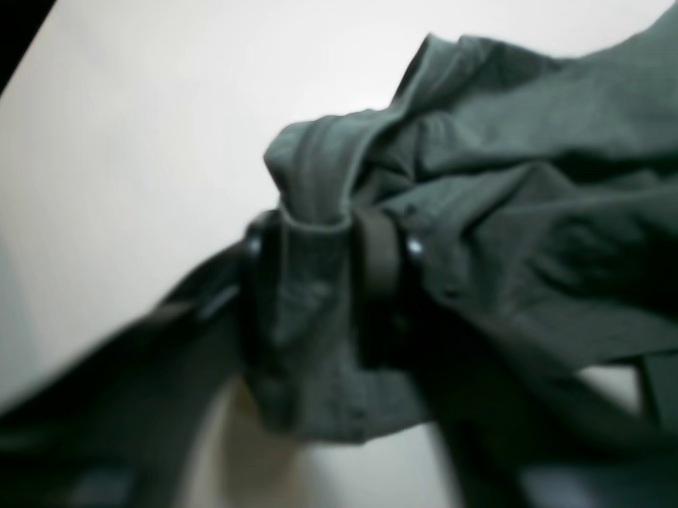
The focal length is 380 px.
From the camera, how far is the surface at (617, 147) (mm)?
212 millimetres.

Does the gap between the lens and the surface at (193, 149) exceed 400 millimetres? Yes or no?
No.

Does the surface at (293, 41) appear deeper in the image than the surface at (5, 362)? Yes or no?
Yes.

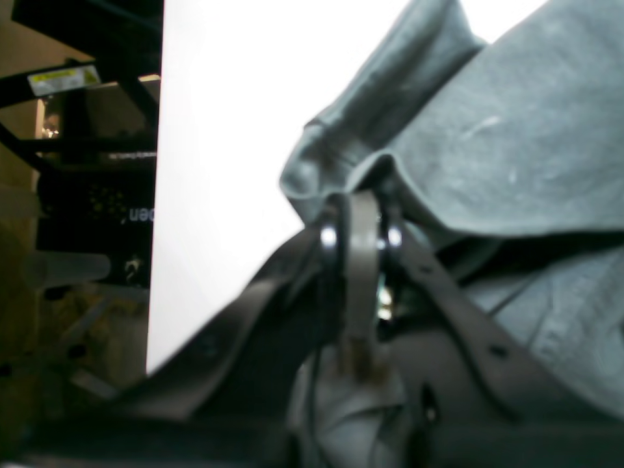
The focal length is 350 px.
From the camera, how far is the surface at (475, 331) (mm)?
64 millimetres.

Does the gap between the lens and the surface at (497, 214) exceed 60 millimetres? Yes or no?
Yes.

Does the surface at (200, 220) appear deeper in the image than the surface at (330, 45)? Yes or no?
Yes.

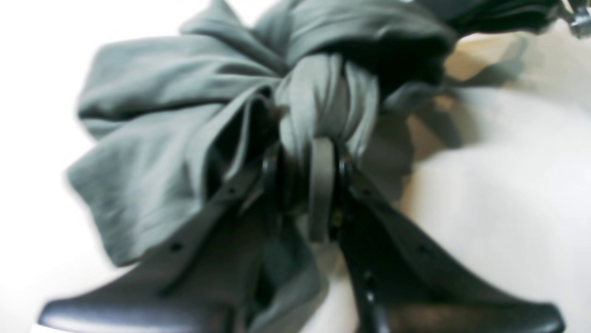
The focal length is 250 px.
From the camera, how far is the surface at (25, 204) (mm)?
185 millimetres.

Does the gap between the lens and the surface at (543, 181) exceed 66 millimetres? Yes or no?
Yes.

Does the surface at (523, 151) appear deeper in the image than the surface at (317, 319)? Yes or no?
Yes.

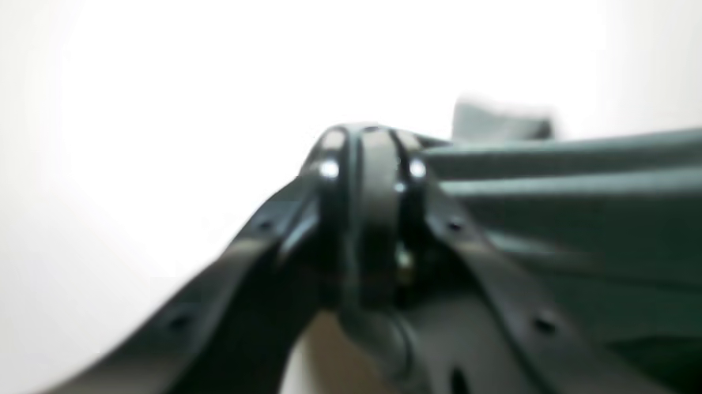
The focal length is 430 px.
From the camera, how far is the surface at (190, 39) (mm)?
382 millimetres.

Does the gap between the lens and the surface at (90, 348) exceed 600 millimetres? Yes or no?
No.

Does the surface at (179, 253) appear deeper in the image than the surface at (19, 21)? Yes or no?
No.

